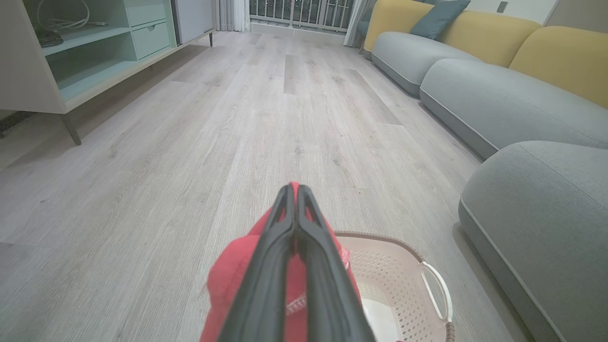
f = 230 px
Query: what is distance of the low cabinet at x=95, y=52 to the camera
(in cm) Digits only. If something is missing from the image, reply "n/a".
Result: 113.9
